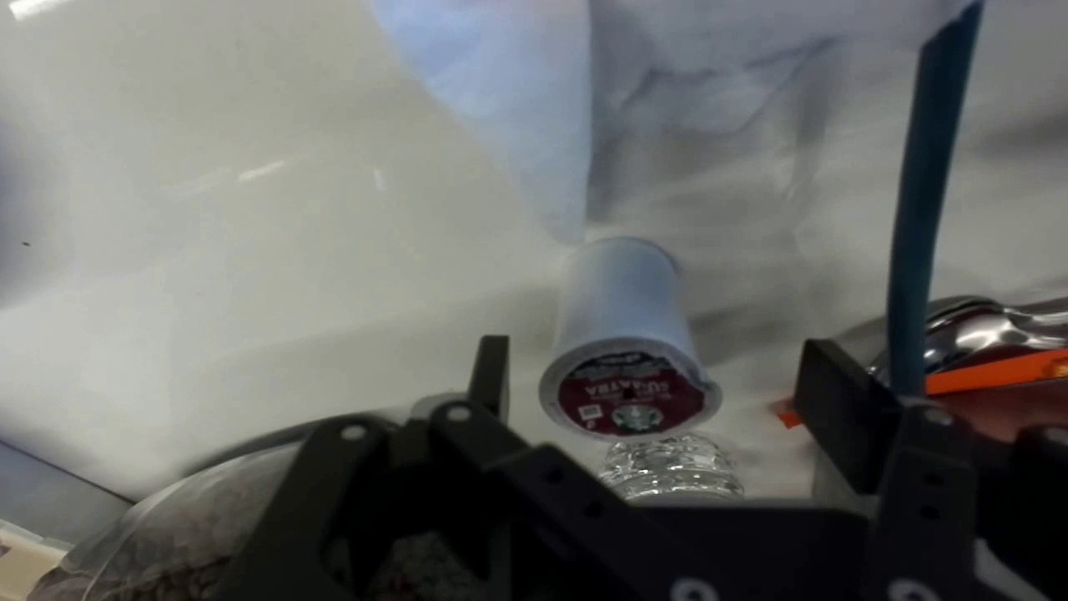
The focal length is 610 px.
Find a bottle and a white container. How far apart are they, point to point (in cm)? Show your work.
Bottle: at (672, 462), depth ≈ 27.8 cm
White container: at (622, 301), depth ≈ 17.0 cm
Offset across the image ≈ 8.2 cm
Depth offset = 27.8 − 17.0 = 10.8 cm
Total distance = √(offset across the image² + depth offset²) = √(8.2² + 10.8²) = 13.6 cm
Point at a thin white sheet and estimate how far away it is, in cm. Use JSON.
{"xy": [509, 93], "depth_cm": 13.8}
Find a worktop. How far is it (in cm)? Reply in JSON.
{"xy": [275, 251], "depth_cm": 19.5}
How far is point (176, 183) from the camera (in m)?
0.18
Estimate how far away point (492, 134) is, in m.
0.14
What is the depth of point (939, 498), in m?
0.09
